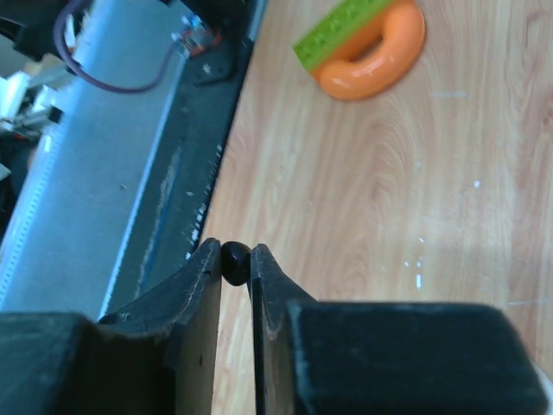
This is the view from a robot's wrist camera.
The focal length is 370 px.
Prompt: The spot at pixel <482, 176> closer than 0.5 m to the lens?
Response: yes

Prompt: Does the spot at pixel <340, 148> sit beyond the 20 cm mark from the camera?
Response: yes

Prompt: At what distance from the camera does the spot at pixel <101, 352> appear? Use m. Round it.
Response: around 0.04 m

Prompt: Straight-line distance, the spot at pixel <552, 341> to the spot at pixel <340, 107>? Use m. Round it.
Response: around 0.21 m

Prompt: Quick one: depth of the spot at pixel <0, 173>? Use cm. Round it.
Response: around 93 cm

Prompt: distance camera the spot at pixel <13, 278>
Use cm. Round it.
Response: around 62 cm

